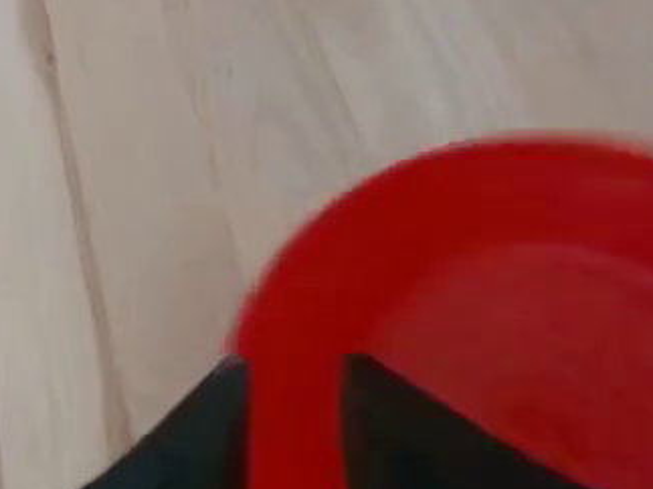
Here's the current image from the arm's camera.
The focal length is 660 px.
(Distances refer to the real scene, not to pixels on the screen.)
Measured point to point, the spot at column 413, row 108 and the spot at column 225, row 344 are 9 cm apart.
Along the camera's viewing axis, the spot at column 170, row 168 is 21 cm out.
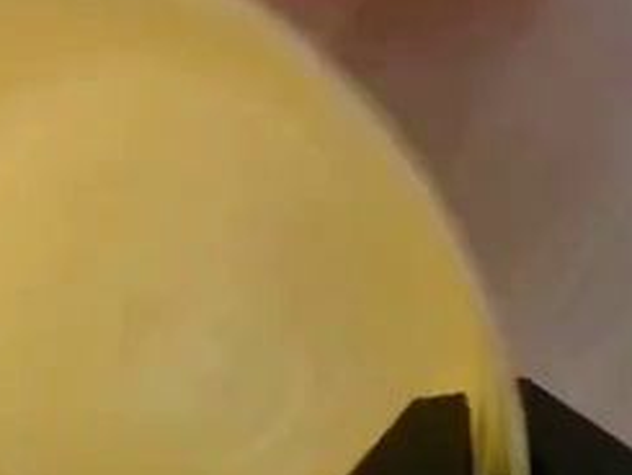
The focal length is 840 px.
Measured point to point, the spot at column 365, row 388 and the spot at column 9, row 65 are 7 cm apart.
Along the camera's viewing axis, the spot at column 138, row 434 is 14 cm out.
